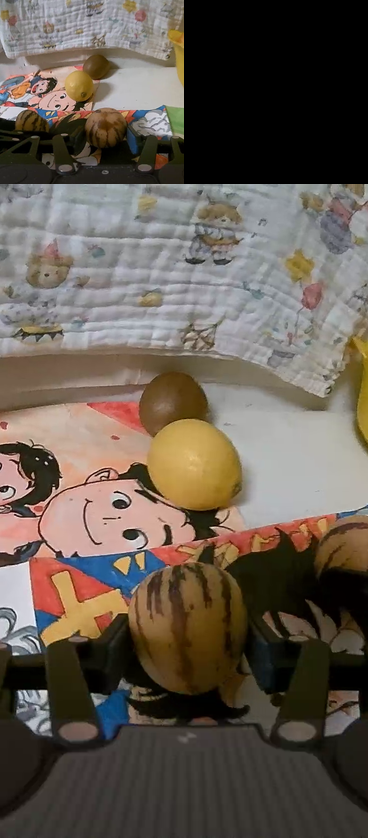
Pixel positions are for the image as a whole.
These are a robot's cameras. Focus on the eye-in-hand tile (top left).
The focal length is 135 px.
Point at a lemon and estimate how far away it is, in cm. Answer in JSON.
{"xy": [79, 86], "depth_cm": 22.7}
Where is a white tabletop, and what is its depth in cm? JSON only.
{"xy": [140, 87], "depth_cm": 26.4}
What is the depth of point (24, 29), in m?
0.258
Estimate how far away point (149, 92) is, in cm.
24.8
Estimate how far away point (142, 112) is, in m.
0.210
